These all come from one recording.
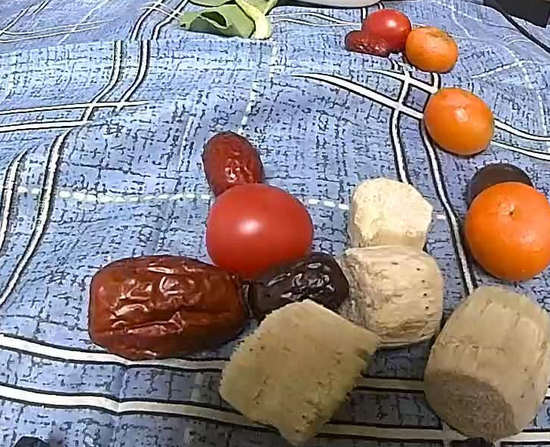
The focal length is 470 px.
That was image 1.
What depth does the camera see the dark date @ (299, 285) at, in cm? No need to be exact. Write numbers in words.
twelve centimetres
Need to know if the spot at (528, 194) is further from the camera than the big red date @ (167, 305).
yes
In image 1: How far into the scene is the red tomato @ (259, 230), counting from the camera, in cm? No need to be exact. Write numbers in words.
thirteen centimetres
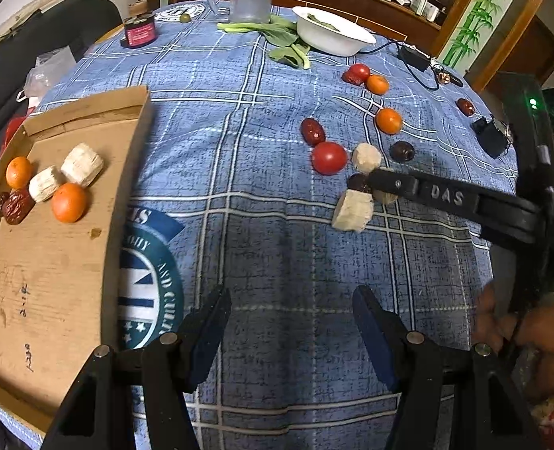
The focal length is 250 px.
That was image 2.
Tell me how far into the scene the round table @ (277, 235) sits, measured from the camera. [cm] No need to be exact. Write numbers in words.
eighteen centimetres
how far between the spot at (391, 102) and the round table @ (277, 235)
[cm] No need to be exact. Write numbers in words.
twenty-six centimetres
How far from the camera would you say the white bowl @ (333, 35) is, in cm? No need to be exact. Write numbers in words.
twenty-eight centimetres
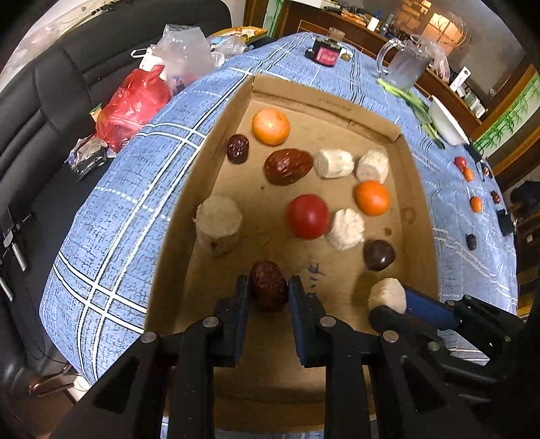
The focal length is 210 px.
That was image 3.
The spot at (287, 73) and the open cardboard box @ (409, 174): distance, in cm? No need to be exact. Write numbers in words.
twenty-three centimetres
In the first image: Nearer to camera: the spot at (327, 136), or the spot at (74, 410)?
the spot at (74, 410)
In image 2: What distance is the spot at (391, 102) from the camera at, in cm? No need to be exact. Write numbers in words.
twenty-eight centimetres
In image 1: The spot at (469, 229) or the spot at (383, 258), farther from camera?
the spot at (469, 229)
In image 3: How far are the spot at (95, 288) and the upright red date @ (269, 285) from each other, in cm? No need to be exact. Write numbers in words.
twelve centimetres
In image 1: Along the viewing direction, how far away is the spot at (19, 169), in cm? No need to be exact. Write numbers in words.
sixteen centimetres
